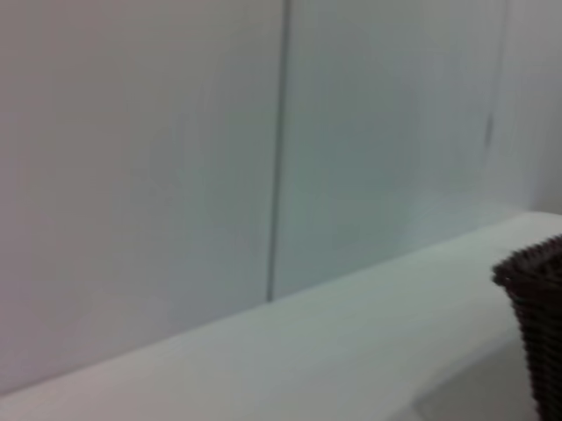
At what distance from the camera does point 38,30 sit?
0.34 metres

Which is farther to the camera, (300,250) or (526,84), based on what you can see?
(526,84)

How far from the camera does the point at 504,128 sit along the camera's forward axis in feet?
2.58

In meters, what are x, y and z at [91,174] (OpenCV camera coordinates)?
(-0.132, -0.027, 0.386)

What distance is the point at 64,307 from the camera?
1.311 feet

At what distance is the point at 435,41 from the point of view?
615 mm

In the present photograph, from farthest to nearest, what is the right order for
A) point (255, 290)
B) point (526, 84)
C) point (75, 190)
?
point (526, 84), point (255, 290), point (75, 190)

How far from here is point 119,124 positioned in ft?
1.28

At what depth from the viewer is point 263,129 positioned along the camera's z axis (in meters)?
0.48

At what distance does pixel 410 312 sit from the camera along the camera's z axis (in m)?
0.55

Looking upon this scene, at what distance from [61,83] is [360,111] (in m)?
0.31

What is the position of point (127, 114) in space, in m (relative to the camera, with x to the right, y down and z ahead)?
(-0.107, -0.072, 0.392)

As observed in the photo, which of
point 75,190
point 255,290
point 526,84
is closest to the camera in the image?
point 75,190

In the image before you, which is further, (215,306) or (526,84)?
(526,84)

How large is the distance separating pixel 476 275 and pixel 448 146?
169 millimetres

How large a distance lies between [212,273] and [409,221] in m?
0.30

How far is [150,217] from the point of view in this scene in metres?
0.43

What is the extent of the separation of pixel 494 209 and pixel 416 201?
0.733ft

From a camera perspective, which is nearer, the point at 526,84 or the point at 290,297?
the point at 290,297

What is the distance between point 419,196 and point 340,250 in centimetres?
14.8

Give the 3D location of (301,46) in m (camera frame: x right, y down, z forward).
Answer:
(0.024, -0.151, 0.486)

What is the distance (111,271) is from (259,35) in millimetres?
229

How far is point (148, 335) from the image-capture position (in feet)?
1.50
